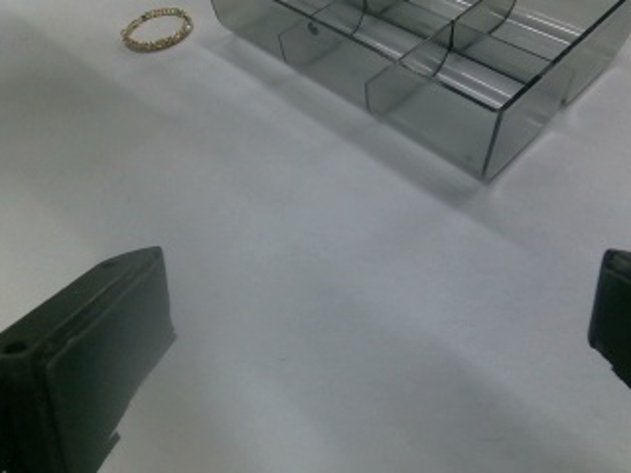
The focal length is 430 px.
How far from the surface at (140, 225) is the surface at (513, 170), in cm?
roughly 16.1 centimetres
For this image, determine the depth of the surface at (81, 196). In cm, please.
roughly 20.5 centimetres
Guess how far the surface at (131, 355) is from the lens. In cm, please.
roughly 7.4 centimetres
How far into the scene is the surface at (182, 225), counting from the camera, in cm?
roughly 18.6 centimetres
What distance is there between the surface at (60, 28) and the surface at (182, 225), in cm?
roughly 20.4 centimetres
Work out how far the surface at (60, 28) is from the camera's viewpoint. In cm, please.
roughly 29.2 centimetres
